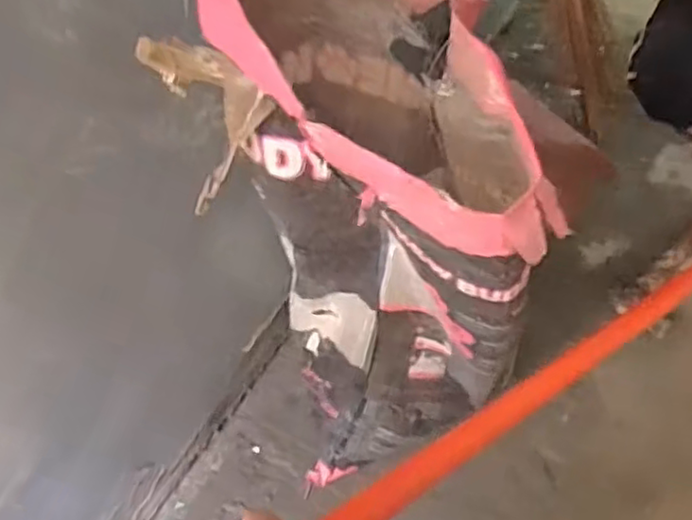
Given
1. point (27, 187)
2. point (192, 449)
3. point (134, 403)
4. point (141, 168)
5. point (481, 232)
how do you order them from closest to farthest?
point (481, 232) < point (27, 187) < point (141, 168) < point (134, 403) < point (192, 449)

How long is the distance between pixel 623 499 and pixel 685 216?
1.599 feet

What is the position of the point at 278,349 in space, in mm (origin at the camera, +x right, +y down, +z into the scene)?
(-90, 123, 907)

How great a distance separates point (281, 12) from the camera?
57.9 cm

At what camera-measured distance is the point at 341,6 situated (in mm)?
574

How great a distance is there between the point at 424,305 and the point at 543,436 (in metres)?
0.25

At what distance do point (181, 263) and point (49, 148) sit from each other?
0.19m

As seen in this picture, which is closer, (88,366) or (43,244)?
(43,244)

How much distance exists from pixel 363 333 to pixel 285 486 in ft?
0.80

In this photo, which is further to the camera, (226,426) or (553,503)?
(226,426)

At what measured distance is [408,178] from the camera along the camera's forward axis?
1.239ft

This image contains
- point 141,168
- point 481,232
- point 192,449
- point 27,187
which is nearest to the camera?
point 481,232

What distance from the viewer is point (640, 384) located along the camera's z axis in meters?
0.81

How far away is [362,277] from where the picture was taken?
67.4 centimetres

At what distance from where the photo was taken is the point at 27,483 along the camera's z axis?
61.9cm

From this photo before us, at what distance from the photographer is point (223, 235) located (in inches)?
28.99

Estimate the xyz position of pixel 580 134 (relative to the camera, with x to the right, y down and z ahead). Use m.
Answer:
(0.364, -0.192, 1.013)

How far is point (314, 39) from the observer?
608 millimetres

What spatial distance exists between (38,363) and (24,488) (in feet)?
0.40

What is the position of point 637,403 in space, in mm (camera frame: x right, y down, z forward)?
(369, 181, 796)

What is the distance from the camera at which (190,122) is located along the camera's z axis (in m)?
0.66

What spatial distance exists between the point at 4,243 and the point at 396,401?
416mm

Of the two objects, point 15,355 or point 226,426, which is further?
point 226,426
